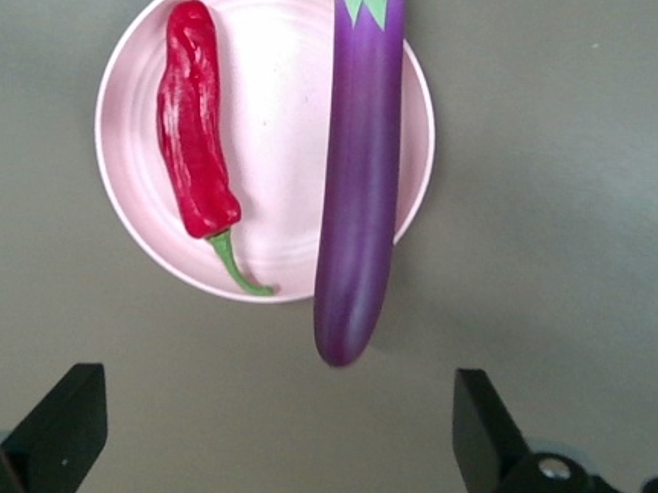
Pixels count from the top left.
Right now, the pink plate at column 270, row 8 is 243 mm from the gripper tips.
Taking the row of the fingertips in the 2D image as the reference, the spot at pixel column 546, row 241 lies above it.
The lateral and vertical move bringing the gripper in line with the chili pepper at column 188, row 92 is 62 mm to the left and 96 mm up.
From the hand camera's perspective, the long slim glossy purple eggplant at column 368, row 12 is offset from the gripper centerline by 130 mm up.
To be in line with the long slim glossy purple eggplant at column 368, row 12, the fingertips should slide 34 mm to the right.
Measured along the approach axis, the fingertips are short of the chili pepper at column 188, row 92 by 173 mm.
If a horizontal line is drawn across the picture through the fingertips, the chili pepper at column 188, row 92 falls above it.
